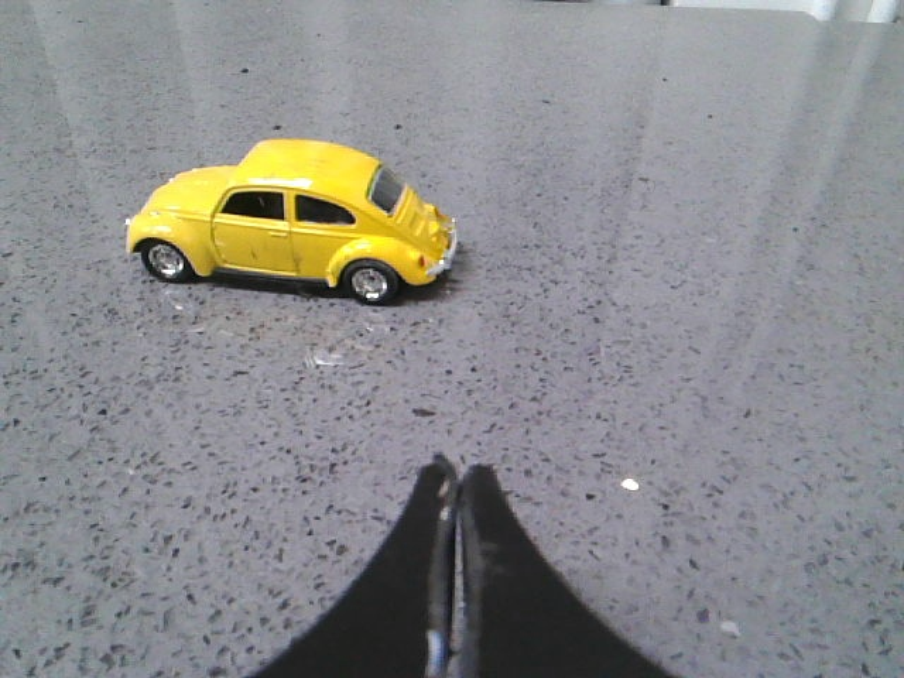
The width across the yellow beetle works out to 4.8cm.
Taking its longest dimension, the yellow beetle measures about 10.6cm.
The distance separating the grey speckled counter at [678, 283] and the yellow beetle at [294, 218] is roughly 13.5cm.
